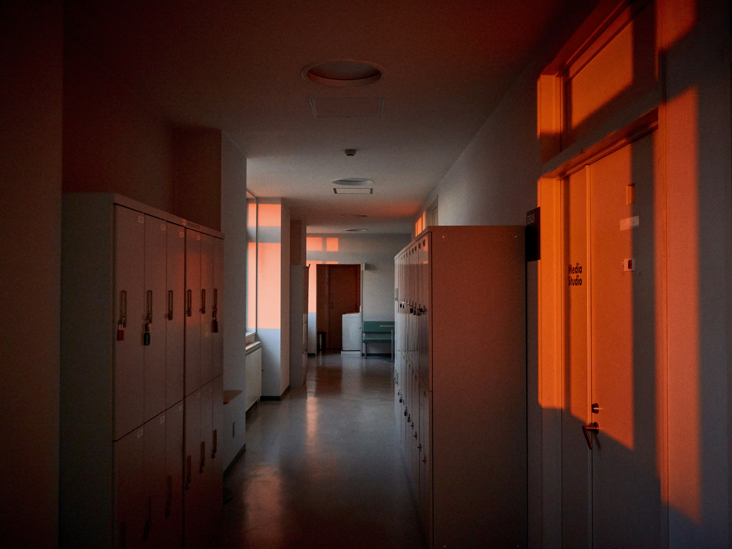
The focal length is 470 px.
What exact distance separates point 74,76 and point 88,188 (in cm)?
69

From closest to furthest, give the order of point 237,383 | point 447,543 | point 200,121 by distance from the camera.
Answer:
1. point 447,543
2. point 200,121
3. point 237,383

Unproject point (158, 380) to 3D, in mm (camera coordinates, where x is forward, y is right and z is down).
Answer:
(2691, -1177, 600)

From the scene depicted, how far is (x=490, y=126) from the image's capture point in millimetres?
4132

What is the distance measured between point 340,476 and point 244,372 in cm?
166

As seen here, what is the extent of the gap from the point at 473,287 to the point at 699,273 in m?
1.72

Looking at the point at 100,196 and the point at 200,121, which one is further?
the point at 200,121

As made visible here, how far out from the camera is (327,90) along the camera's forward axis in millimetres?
3598

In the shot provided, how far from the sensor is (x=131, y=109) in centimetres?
372

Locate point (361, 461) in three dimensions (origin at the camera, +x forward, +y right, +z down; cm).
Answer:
(513, -5, 202)

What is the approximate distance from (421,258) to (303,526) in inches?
89.5

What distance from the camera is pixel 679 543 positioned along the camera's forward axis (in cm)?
169

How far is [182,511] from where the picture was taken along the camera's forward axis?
9.76ft

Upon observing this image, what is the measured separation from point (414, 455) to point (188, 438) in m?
1.91

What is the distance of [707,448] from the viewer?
155cm

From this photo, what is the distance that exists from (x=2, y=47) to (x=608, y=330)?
2.95 m

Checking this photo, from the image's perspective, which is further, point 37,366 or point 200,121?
point 200,121

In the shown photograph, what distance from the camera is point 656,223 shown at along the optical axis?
1984 millimetres

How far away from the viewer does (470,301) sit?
325cm

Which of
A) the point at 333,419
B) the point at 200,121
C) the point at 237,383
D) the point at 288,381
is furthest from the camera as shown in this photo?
the point at 288,381

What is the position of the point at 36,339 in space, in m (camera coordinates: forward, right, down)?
(2.03, -1.42, 0.28)

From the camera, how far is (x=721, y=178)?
1.49 meters

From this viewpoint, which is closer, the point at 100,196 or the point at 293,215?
the point at 100,196
